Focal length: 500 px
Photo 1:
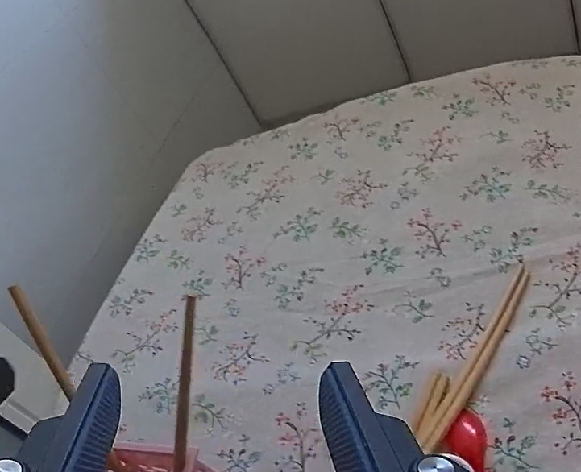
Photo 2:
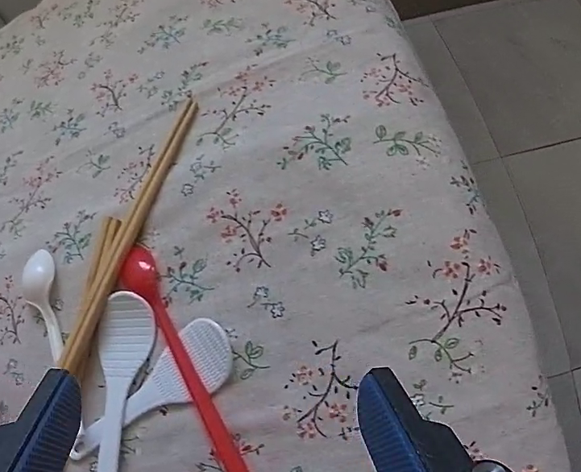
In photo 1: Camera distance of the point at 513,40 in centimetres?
91.3 centimeters.
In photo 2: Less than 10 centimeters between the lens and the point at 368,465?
No.
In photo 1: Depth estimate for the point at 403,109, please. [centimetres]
57.2 centimeters.
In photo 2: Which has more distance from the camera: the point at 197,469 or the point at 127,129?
The point at 127,129.
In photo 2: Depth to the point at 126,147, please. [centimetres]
38.3 centimeters.
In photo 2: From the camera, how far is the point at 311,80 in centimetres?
35.8 centimeters.
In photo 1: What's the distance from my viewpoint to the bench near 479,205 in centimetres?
43.5 centimeters.
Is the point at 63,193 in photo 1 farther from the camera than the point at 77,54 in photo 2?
Yes.
